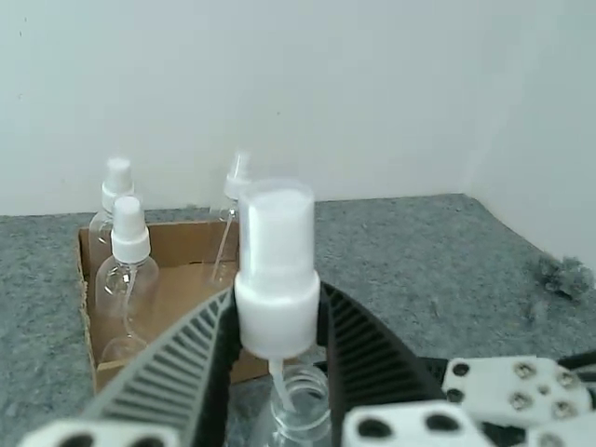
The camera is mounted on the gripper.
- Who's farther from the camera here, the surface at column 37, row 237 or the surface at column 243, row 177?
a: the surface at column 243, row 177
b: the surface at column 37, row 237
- b
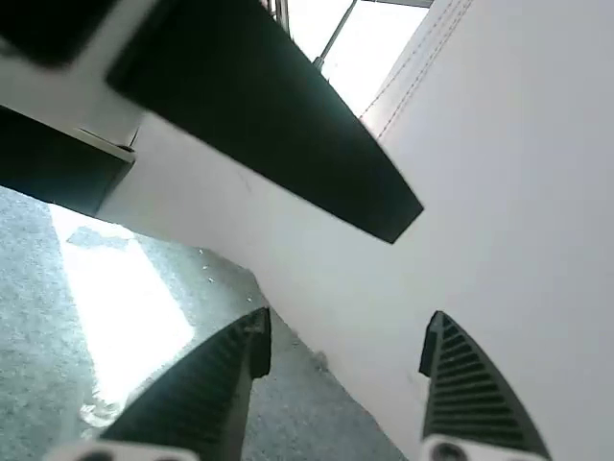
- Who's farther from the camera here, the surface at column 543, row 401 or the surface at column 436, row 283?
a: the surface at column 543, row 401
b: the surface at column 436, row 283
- b
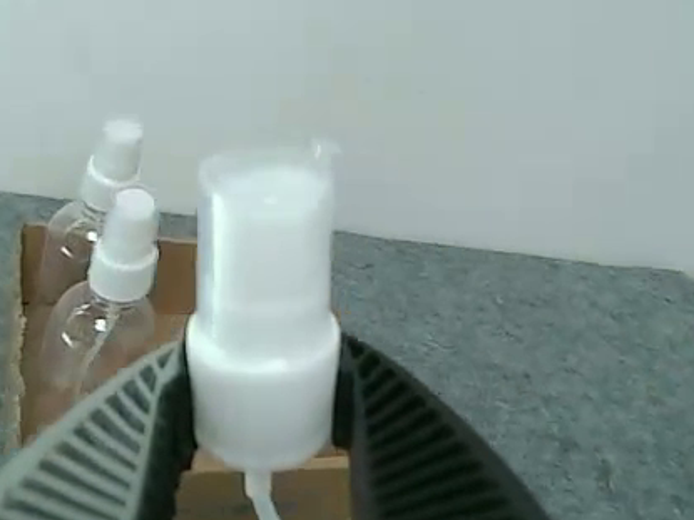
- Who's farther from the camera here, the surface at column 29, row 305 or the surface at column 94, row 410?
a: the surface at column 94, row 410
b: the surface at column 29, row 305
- b
